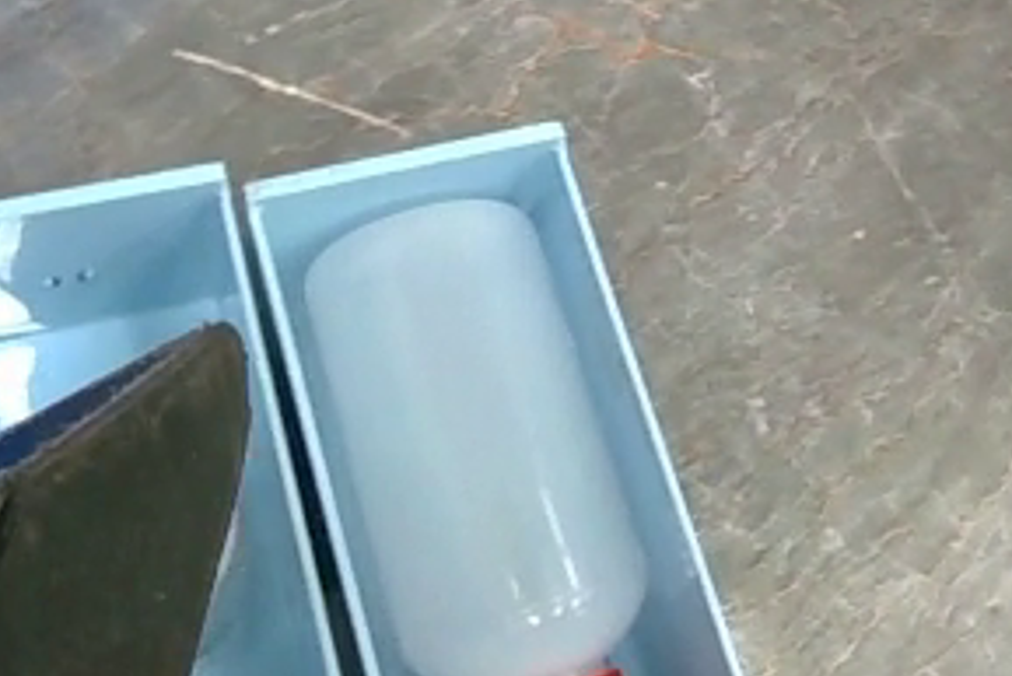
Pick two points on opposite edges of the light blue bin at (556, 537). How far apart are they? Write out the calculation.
True span ≈ 7.8 cm
Edge pixels: (347, 592), (686, 504)
Span in the image = √((686 − 347)² + (592 − 504)²) = 350 px
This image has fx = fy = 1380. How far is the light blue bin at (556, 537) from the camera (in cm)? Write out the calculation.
Depth = focal length × true span ÷ span in the image = 1380 × 7.8 ÷ 350 = 30.8 cm
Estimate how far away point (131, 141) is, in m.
0.375
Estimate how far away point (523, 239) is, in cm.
33.0
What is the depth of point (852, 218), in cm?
42.1
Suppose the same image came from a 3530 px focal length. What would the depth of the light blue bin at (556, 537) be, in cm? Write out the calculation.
Depth = focal length × true span ÷ span in the image = 3530 × 7.8 ÷ 350 = 78.7 cm
